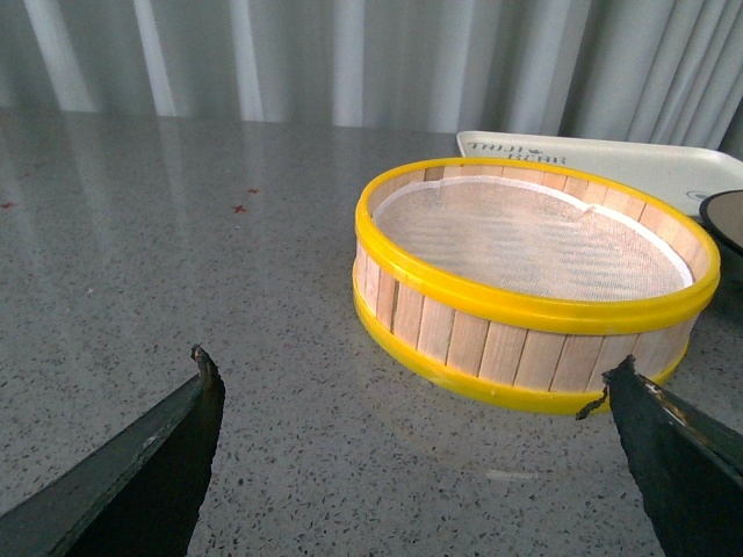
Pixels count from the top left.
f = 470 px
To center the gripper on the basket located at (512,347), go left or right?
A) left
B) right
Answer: B
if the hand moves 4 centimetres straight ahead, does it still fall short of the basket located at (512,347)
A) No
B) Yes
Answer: B
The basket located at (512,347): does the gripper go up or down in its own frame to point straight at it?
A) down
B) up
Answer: A
